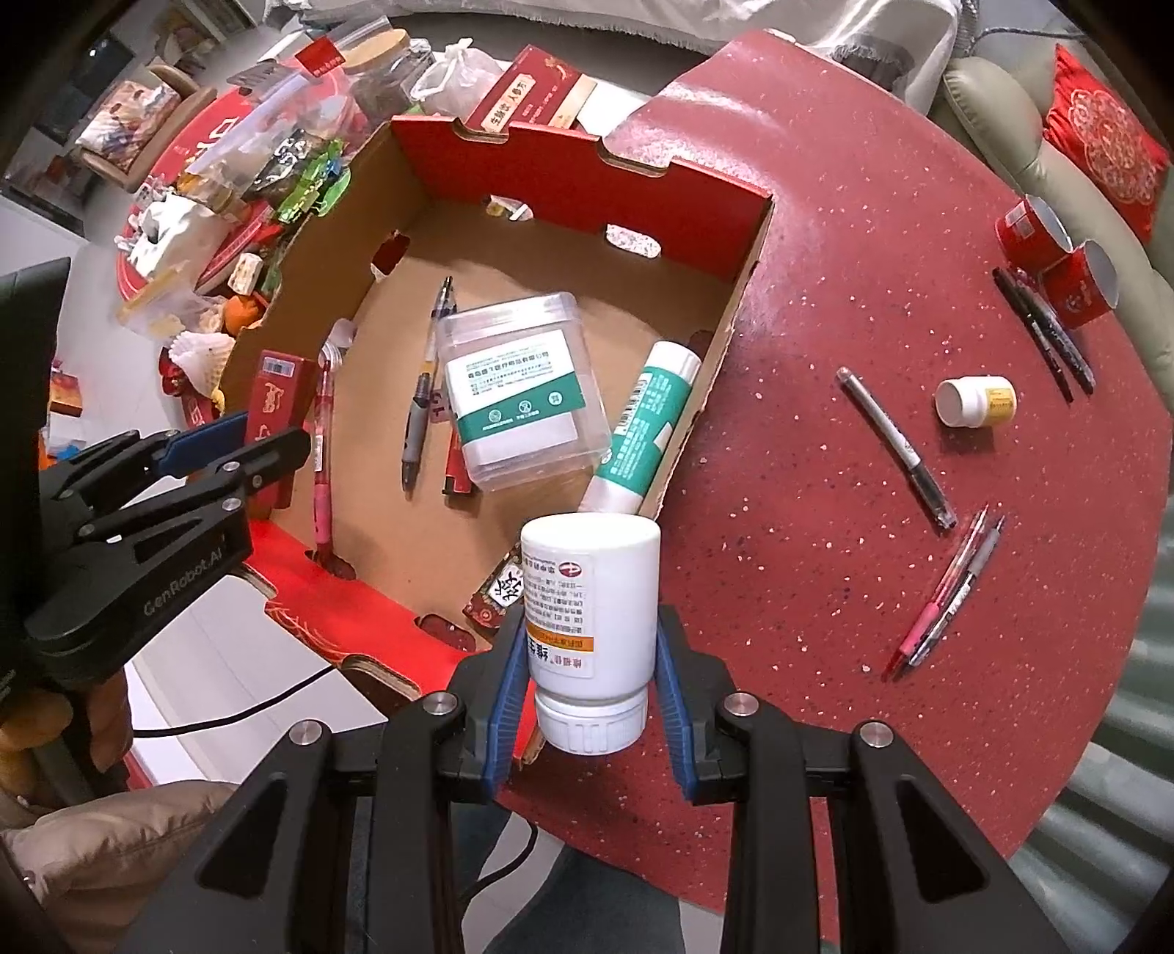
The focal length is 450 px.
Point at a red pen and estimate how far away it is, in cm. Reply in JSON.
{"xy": [952, 574], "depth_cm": 22.9}
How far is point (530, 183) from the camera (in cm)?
22.9
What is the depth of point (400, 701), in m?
0.26
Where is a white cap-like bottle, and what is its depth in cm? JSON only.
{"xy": [588, 568], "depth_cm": 9.0}
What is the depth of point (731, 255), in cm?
22.6
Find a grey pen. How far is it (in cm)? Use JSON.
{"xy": [923, 481], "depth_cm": 23.2}
